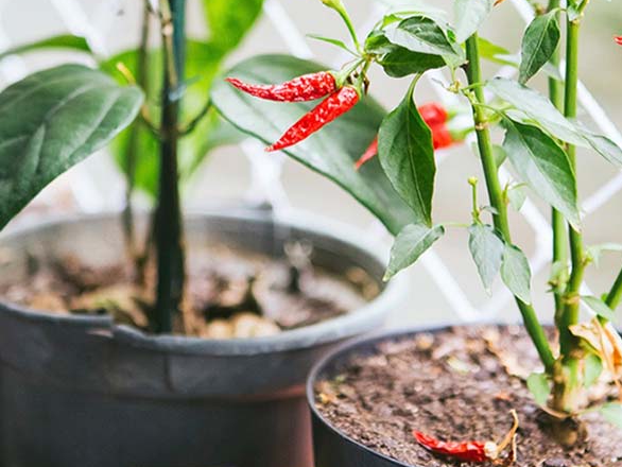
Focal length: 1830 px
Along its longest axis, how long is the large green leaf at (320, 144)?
10.5 cm
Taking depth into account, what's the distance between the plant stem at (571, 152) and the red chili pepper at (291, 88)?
13.0 cm
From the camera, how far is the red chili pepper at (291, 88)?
68.9 cm
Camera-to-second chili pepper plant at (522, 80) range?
69.9 cm
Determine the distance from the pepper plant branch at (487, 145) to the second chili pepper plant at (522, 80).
4.0 cm
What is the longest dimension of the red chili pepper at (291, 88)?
4.1 cm
